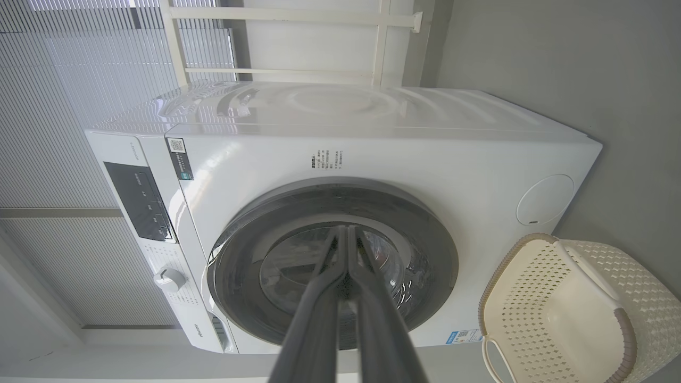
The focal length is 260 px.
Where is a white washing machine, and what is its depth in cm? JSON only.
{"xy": [247, 164], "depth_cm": 39.2}
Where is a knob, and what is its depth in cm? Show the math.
Location: (168, 278)
Edge pixels: (160, 270), (179, 289)
Size in pixels = sqrt((179 - 160)^2 + (289 - 270)^2) = 27 px
Physical size ≈ 5.4 cm
Distance = focal length * physical size / size in pixels = 260 * 5.4 / 27 = 52.0 cm
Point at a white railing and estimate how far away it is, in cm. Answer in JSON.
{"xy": [381, 19], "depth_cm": 106.7}
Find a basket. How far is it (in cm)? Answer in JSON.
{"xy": [556, 326], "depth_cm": 53.1}
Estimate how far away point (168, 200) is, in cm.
41.8
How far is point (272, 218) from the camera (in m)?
0.403
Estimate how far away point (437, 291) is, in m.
0.528
